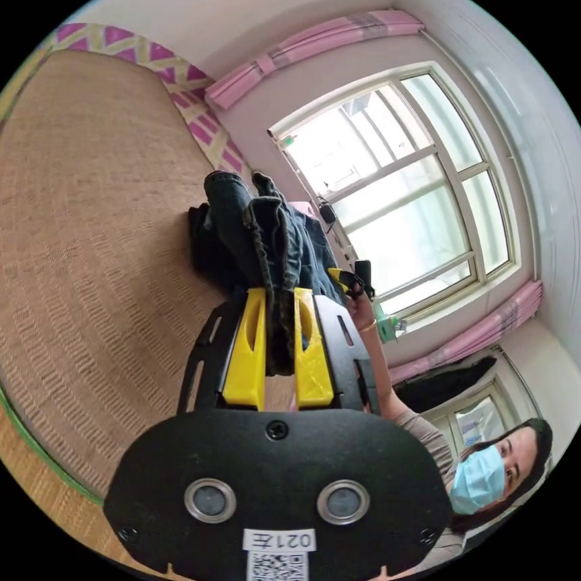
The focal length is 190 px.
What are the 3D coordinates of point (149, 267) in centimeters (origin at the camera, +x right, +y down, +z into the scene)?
(-41.5, -6.6, 46.1)

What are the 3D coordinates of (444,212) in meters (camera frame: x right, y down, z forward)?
(2.072, -1.018, 1.899)

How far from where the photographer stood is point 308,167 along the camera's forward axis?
2053 mm

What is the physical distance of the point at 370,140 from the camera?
1.788 meters

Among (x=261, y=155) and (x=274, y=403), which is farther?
(x=261, y=155)

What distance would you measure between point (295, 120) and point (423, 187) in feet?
5.944

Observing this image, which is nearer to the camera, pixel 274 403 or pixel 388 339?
pixel 274 403

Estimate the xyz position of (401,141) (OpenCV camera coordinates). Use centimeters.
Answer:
(143.9, -187.8, 169.1)

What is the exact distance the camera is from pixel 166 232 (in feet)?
1.846

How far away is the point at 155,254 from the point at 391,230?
2.513m

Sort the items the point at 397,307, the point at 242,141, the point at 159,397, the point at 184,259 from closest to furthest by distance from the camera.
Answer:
1. the point at 159,397
2. the point at 184,259
3. the point at 242,141
4. the point at 397,307

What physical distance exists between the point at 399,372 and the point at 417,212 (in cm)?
223.0

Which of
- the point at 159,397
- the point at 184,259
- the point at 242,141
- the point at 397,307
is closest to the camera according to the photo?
the point at 159,397

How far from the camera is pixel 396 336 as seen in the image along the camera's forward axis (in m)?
2.303

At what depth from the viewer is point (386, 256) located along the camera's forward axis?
7.624ft

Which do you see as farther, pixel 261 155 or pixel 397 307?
pixel 397 307

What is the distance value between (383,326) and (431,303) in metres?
0.925

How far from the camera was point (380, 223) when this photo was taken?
7.156ft

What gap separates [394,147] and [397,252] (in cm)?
139.2

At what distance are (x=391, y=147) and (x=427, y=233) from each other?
1208 mm

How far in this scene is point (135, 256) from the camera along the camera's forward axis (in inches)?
16.72

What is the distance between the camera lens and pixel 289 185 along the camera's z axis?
1.957 meters

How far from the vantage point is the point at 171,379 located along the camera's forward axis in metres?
0.389
